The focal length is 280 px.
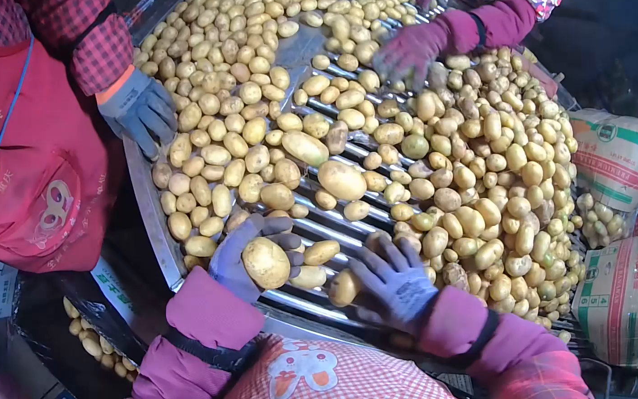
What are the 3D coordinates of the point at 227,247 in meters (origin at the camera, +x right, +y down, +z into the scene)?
(-0.104, 0.055, 0.303)

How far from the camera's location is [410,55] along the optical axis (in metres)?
0.48

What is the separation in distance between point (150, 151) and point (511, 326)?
0.58 m

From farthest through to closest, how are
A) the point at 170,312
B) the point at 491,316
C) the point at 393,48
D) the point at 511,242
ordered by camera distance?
the point at 393,48
the point at 511,242
the point at 491,316
the point at 170,312

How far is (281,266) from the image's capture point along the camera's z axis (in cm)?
31.7

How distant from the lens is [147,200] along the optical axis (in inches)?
13.50

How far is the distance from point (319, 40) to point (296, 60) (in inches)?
3.37

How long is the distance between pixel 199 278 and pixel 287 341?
0.404ft

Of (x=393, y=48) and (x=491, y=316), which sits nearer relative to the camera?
(x=491, y=316)

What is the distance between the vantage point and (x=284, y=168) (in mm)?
418

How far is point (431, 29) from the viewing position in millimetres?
461

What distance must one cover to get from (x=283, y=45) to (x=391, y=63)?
0.732ft

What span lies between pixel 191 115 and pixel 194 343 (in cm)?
33.7

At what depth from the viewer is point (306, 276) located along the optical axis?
1.292 ft

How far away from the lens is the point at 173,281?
329mm

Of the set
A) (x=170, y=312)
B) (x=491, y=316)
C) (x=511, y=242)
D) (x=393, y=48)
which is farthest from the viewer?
(x=393, y=48)

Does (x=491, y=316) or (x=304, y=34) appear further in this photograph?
(x=304, y=34)

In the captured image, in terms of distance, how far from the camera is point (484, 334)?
0.28 meters

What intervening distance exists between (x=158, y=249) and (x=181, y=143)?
0.16m

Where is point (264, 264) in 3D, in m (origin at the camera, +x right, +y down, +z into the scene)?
(-0.061, 0.073, 0.303)

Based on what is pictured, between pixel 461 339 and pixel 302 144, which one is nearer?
pixel 461 339

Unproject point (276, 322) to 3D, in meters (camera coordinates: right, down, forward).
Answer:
(-0.061, 0.169, 0.353)

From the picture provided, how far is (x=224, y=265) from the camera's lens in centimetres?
29.5
